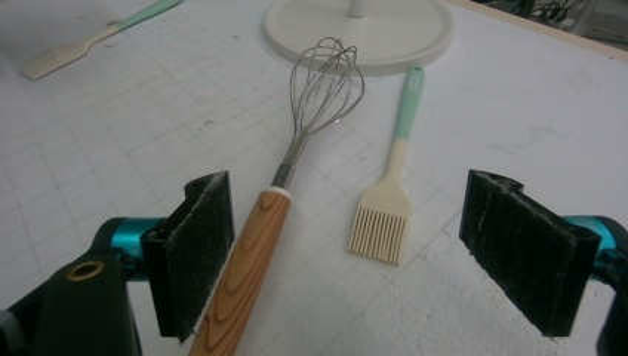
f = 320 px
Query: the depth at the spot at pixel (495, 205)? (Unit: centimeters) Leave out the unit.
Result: 9
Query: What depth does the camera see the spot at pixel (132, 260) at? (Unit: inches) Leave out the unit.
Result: 3
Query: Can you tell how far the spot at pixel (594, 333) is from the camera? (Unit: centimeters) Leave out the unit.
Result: 15
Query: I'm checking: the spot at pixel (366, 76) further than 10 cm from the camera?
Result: Yes.
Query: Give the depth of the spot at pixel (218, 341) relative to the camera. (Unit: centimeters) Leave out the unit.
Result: 14
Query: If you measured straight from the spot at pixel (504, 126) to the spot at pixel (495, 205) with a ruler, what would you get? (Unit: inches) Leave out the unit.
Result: 8
